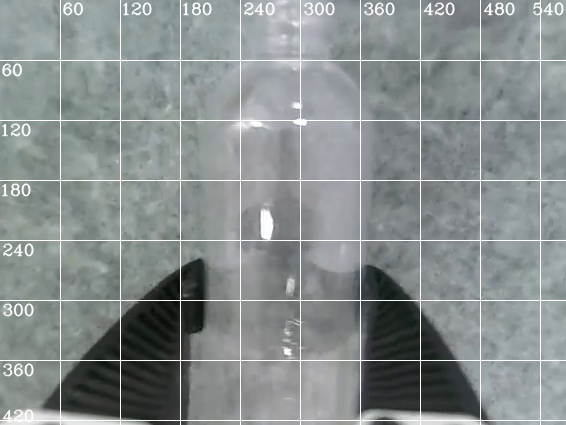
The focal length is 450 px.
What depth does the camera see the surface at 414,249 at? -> 5.9 inches
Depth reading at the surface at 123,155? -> 5.1 inches
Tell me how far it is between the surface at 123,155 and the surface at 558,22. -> 5.4 inches
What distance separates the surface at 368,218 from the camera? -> 5.5 inches
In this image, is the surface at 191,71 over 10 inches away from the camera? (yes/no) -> No
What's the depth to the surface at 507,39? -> 5.4 inches
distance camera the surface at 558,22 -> 5.5 inches
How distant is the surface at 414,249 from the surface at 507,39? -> 2.8 inches
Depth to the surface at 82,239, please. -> 5.2 inches
